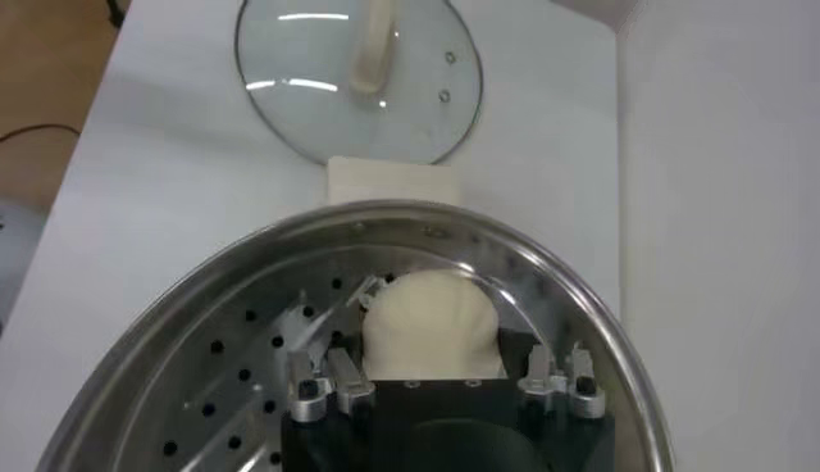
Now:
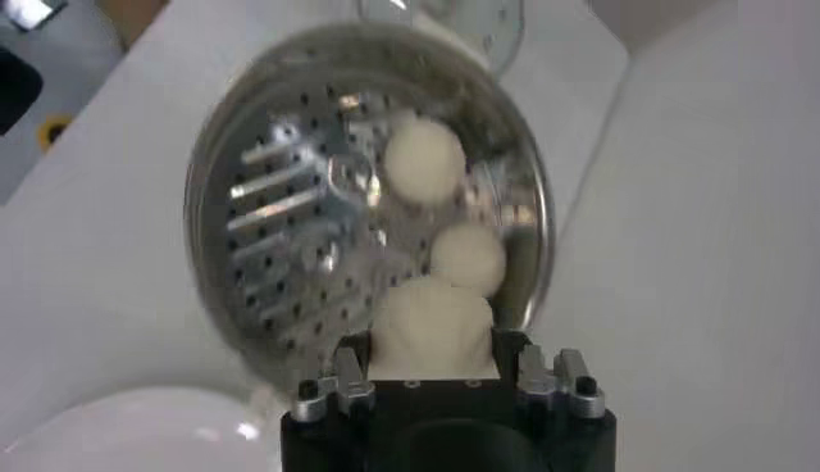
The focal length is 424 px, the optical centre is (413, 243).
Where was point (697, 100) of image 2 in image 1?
[735, 65]
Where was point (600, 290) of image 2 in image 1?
[711, 359]
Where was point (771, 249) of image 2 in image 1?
out of view
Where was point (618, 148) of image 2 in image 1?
[650, 153]
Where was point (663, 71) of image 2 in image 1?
[667, 40]
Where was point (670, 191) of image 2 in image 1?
[755, 200]
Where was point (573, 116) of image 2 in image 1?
[579, 135]
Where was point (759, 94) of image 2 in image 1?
out of view
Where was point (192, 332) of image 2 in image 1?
out of view
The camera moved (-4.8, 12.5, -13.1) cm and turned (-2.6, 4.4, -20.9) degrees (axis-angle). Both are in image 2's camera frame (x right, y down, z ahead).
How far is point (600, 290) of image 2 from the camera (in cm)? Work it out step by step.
In image 1: (711, 359)
Lens distortion: small
Without the rotation = (711, 359) rotated by (2.6, -4.4, 20.9) degrees = (608, 421)
Parallax in y = 421 - 290 = 131 px
Pixels from centre = 421 - 243 = 178 px
Depth = (focal length * move down - pixels from centre * move ahead) / parallax = (424 * 12.5 - 178 * (-13.1)) / 131 = (5300 - (-2331.8)) / 131 = 7631.8 / 131 = 58.3 cm
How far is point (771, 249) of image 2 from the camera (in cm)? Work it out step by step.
In image 1: out of view, so can't triangulate
Estimated depth: about 43.1 cm
